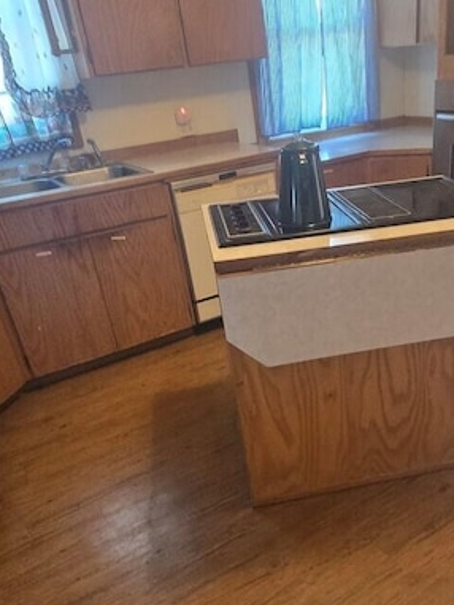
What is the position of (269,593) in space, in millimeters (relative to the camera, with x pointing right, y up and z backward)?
(123, -839, -1424)

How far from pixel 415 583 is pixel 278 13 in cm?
329

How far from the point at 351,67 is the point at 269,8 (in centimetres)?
68

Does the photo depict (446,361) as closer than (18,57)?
Yes

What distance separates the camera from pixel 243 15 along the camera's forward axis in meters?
3.20

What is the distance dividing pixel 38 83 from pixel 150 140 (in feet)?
2.02

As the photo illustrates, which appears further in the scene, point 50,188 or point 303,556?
point 50,188

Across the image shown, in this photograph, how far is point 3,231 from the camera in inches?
101

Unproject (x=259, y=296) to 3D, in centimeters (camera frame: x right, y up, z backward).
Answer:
(10, 0, -142)

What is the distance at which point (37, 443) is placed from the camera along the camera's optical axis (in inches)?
91.8

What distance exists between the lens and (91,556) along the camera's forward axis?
5.53 feet

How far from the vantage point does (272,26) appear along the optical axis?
350 cm

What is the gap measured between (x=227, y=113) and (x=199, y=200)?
94cm

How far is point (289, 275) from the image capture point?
1.41 metres

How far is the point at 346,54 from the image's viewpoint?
3.76 metres

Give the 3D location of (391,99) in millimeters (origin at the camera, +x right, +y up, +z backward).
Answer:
(1234, 1438, -4028)

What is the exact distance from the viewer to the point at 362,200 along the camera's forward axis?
69.3 inches

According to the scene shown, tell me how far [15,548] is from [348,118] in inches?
132

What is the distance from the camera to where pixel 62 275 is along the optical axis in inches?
107

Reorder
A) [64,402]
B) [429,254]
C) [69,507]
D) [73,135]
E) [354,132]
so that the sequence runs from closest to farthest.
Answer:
[429,254] < [69,507] < [64,402] < [73,135] < [354,132]

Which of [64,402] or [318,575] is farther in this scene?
[64,402]

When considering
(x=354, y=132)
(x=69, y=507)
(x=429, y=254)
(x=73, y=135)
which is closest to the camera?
(x=429, y=254)

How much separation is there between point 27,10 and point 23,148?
24.7 inches
